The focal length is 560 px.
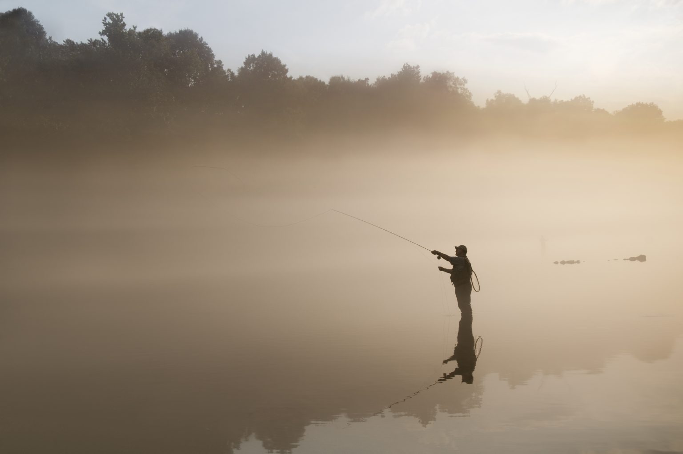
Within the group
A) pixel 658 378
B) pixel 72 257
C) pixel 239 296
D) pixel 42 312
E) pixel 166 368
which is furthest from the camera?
pixel 72 257

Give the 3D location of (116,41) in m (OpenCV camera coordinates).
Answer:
(-22.94, -18.87, 57.34)

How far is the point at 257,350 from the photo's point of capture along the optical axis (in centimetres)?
1341

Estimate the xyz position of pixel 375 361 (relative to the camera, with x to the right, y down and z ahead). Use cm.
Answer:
(70, 279, 1170)

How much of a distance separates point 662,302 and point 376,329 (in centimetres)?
1120

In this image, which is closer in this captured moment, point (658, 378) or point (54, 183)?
point (658, 378)

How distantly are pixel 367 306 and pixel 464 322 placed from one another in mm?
7386

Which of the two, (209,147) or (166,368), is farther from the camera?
(209,147)

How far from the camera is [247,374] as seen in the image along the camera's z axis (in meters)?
10.9

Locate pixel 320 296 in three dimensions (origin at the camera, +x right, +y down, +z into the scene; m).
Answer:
(-0.98, 3.30, 26.72)

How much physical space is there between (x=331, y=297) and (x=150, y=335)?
1127cm

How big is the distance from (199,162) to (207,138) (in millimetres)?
3208

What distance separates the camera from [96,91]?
58.9 meters

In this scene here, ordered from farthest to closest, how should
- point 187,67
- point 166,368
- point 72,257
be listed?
point 187,67, point 72,257, point 166,368

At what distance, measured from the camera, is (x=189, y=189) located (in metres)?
69.0

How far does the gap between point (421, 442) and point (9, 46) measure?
63.3 metres

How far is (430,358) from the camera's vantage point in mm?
11773

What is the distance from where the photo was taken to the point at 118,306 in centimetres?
2472

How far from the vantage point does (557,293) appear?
79.7 feet

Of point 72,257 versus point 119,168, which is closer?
point 72,257

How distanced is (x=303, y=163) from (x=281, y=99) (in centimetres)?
1328

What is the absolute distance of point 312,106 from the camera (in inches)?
3024

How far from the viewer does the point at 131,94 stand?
5903 centimetres
